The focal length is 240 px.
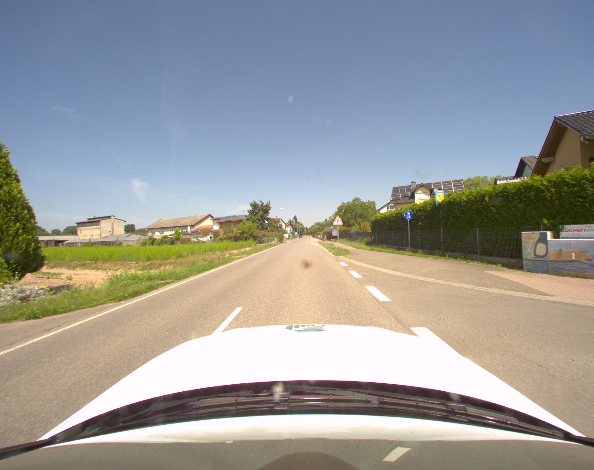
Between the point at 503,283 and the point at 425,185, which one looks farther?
the point at 425,185

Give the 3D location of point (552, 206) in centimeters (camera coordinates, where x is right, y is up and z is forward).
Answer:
(871, 96, 807)

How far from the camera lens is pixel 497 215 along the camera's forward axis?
981 cm

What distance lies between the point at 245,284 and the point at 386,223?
17821mm

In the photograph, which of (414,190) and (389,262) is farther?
(414,190)

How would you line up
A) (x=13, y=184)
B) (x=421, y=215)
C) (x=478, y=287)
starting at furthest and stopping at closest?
(x=421, y=215)
(x=13, y=184)
(x=478, y=287)

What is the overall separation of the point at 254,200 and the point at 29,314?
53.8 m

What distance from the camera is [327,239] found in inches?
1924

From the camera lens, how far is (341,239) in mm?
45333

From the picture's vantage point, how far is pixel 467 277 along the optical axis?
7.72 m

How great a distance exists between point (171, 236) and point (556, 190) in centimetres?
7736

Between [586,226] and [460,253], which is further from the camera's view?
[460,253]

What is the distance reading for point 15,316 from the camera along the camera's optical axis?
5.24 m

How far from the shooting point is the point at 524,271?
27.8 feet

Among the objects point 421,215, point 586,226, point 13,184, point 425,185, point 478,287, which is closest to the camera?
point 478,287

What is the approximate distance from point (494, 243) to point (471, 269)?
2.46 meters

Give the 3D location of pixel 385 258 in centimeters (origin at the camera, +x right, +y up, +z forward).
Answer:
(513, -131, 1393)

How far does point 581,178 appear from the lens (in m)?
7.33

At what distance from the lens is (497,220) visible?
9886mm

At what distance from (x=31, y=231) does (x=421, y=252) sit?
58.4 ft

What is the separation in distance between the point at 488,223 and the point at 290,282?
29.7 feet

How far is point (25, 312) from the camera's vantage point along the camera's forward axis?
5.41 metres

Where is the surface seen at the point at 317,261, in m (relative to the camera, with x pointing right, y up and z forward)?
(1.12, -1.46, 13.53)
